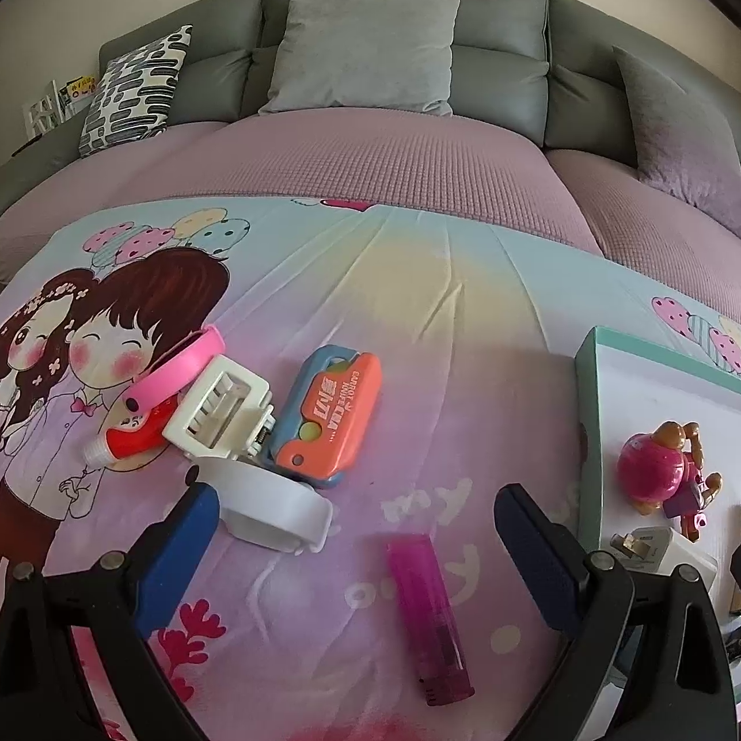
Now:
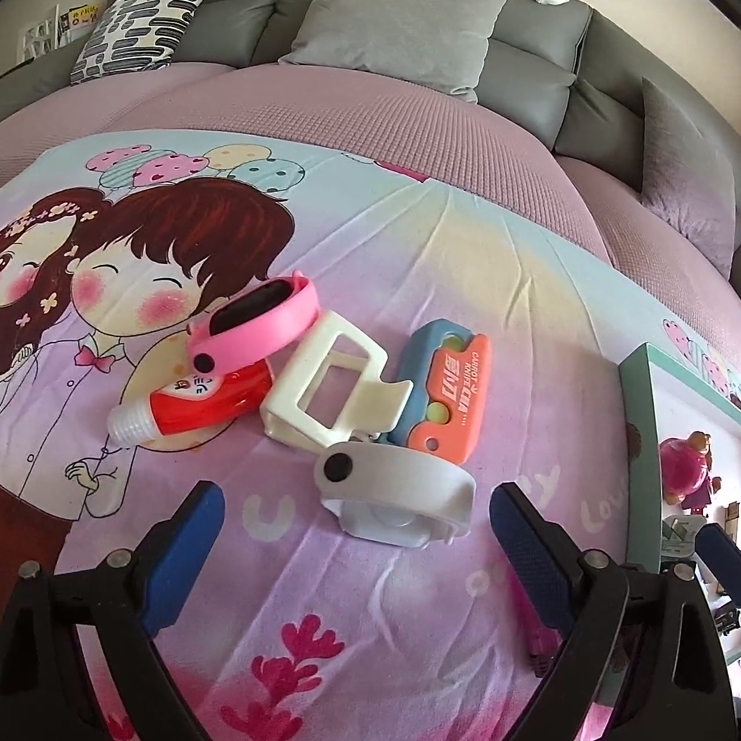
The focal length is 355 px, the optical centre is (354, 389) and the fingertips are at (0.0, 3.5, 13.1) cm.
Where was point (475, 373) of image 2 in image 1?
[352, 392]
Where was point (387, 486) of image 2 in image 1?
[233, 497]
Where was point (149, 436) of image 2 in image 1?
[109, 460]
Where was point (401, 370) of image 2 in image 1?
[288, 396]
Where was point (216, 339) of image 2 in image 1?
[137, 386]
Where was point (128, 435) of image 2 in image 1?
[96, 460]
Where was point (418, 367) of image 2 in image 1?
[297, 392]
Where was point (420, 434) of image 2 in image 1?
[287, 451]
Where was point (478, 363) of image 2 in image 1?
[357, 381]
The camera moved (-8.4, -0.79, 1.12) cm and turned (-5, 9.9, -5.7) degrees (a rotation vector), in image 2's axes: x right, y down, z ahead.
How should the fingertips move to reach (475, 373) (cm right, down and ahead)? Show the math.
Match in image 1: (352, 392)
Lens distortion: small
With the camera's turn undone = (352, 392) rotated by (5, -9.9, 5.7) degrees = (291, 357)
Disparity in x = 291 − 475 = -184 px
Pixels from centre = 291 − 354 = -63 px
Depth = (focal length × move right − pixels from centre × move ahead) / disparity = (355 × (-8.4) − (-63) × 1.12) / (-184) = (-2982 − (-70.56)) / (-184) = -2911.44 / (-184) = 15.8 cm
Right of the camera ≈ 5.7 cm
Down from the camera ≈ -0.7 cm
Offset = (right, down, depth) − fingertips = (5.7, -0.7, 15.8) − (0.0, 3.5, 13.1) = (5.7, -4.2, 2.7) cm
If I closed now, would that point be between the fingertips? no
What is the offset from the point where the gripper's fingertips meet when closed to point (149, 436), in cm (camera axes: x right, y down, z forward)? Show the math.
Match in image 1: (109, 460)
Lens distortion: too large to triangulate
Estimated depth ≈ 12.6 cm
Right of the camera ≈ -8.3 cm
Down from the camera ≈ 1.9 cm
Offset = (right, down, depth) − fingertips = (-8.3, 1.9, 12.6) − (0.0, 3.5, 13.1) = (-8.3, -1.6, -0.5) cm
If I closed now, would that point be between the fingertips? no
